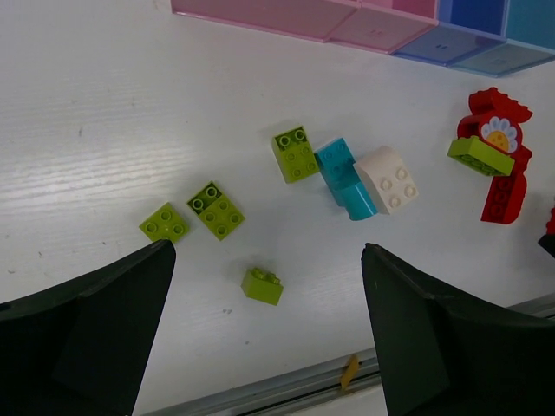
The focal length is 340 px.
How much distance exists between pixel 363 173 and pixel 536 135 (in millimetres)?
307

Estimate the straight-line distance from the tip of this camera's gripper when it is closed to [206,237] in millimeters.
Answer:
188

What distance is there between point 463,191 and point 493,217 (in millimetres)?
47

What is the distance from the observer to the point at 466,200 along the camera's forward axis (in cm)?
40.4

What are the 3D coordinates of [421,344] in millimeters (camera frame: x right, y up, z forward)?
(36, -33, 85)

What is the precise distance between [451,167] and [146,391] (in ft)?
1.32

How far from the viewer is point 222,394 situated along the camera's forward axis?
346 mm

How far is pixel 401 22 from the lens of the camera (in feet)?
0.96

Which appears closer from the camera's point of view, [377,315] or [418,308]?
[418,308]

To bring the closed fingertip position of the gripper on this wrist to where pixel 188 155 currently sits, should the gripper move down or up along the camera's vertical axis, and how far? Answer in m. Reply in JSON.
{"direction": "up", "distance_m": 0.068}

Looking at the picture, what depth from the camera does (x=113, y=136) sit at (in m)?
0.30

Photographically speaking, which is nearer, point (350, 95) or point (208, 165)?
point (208, 165)

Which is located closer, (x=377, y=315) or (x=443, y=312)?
(x=443, y=312)

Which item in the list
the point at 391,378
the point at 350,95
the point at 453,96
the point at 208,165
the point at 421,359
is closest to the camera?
the point at 421,359

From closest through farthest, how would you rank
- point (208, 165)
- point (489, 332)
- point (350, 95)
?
point (489, 332), point (208, 165), point (350, 95)

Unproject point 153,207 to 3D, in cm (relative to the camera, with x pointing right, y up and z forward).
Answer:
(-11.3, 0.3, 31.1)

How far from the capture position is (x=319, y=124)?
13.64 inches

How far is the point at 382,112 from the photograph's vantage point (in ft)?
1.20

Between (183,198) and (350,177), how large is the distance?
0.15 metres

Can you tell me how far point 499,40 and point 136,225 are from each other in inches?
14.66

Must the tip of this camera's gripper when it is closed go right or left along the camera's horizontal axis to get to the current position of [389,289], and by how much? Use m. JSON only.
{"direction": "right", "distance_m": 0.042}

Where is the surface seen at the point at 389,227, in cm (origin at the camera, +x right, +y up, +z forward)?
(12.5, -1.8, 37.9)

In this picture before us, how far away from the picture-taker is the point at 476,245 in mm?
414

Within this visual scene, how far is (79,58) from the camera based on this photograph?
285 mm

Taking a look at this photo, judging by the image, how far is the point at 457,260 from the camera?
16.07 inches

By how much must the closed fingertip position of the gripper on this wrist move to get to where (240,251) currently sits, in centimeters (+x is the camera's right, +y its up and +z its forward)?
(-3.0, -2.3, 18.7)

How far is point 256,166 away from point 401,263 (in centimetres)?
23.6
